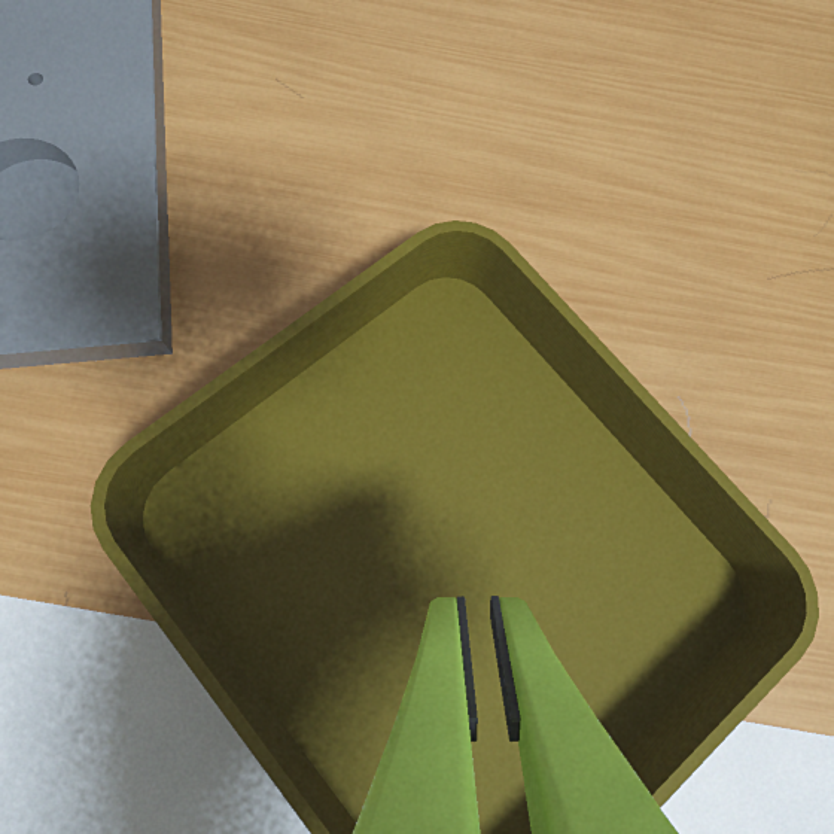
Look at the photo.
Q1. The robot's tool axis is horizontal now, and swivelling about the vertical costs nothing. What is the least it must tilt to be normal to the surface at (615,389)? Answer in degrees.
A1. 0

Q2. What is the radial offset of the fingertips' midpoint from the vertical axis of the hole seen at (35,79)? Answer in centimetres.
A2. 20

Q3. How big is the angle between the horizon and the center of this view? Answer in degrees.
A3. 75

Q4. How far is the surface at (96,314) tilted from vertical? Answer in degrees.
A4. 90

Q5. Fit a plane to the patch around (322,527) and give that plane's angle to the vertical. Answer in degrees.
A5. 90

